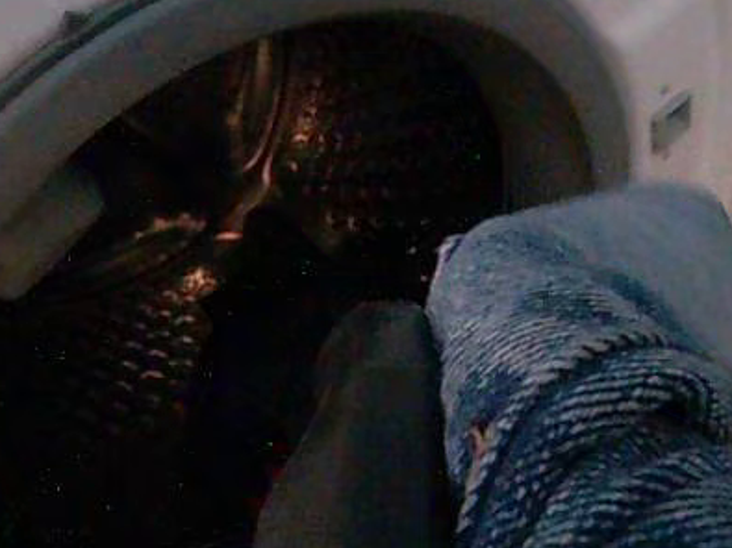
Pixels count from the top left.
Find the distance between the spot at pixel column 293, row 491 and the camera. I need it in centimetres.
=> roughly 6.4 cm
Say how far the denim located at column 632, row 460 is from the spot at pixel column 256, row 150. I need it in centimetres.
=> roughly 73.4 cm
How far into the scene is the spot at pixel column 256, row 150, counting from the camera (centimetres)?
=> roughly 76.5 cm
